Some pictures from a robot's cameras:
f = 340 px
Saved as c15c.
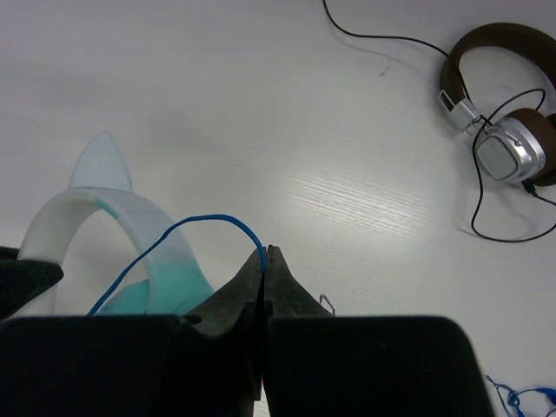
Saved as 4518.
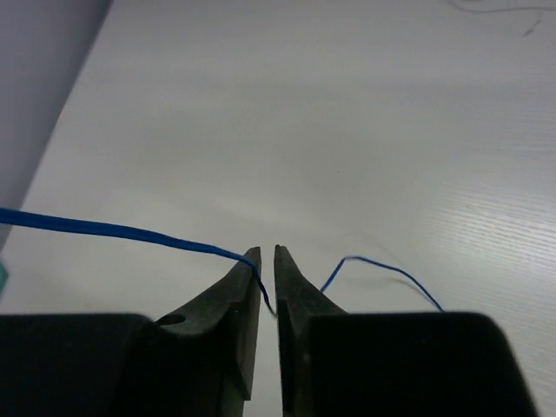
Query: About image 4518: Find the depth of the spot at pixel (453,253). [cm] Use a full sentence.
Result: The distance from the camera to the spot at pixel (453,253) is 28.6 centimeters.
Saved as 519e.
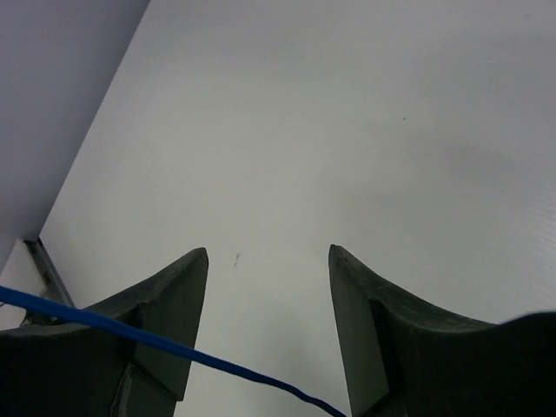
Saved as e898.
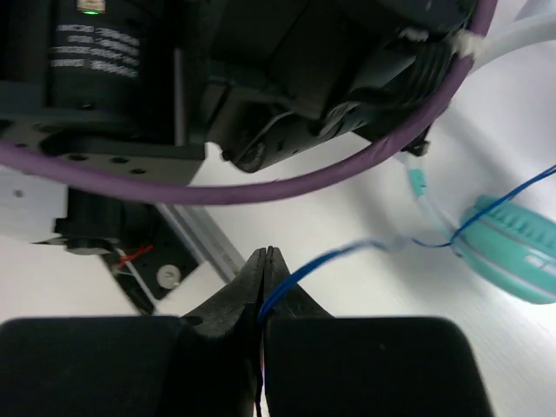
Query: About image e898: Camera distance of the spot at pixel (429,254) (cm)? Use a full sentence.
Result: The depth of the spot at pixel (429,254) is 35.9 centimeters.
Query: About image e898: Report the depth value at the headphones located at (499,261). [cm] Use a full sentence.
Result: The depth at the headphones located at (499,261) is 23.4 centimeters.
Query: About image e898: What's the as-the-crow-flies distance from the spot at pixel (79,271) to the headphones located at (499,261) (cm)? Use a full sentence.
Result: The spot at pixel (79,271) and the headphones located at (499,261) are 48.3 centimeters apart.
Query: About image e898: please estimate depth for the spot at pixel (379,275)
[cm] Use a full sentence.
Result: The spot at pixel (379,275) appears at a camera distance of 36.8 centimeters.
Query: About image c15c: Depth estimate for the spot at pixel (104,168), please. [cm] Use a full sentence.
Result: Measured from the camera, the spot at pixel (104,168) is 20.6 centimeters away.
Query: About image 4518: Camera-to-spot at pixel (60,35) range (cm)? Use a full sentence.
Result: The z-distance from the camera to the spot at pixel (60,35) is 61.3 centimeters.
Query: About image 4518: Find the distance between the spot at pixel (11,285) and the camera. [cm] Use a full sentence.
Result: Measured from the camera, the spot at pixel (11,285) is 51.2 centimeters away.
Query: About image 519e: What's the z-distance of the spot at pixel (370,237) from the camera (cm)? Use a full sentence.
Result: Judging by eye, the spot at pixel (370,237) is 23.1 centimeters from the camera.
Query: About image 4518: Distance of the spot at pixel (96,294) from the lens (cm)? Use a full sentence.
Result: The camera sees the spot at pixel (96,294) at a depth of 43.6 centimeters.
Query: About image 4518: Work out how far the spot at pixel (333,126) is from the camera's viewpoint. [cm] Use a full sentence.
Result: The distance from the camera to the spot at pixel (333,126) comes out to 36.6 centimeters.
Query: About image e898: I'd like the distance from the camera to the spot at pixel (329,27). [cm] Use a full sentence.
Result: The depth of the spot at pixel (329,27) is 9.7 centimeters.
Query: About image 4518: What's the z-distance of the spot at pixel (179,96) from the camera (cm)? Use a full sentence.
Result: The range from the camera to the spot at pixel (179,96) is 47.6 centimeters.
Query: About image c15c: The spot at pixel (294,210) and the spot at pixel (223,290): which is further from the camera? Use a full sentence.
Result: Of the spot at pixel (294,210) and the spot at pixel (223,290), the more distant from the viewpoint is the spot at pixel (294,210).
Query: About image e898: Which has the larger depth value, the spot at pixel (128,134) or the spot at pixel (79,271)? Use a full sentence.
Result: Checking the spot at pixel (128,134) against the spot at pixel (79,271), the farther from the camera turns out to be the spot at pixel (79,271).
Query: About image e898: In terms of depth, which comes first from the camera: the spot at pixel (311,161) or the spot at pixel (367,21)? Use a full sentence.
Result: Comparing the spot at pixel (311,161) and the spot at pixel (367,21), the smaller distance from the camera belongs to the spot at pixel (367,21).
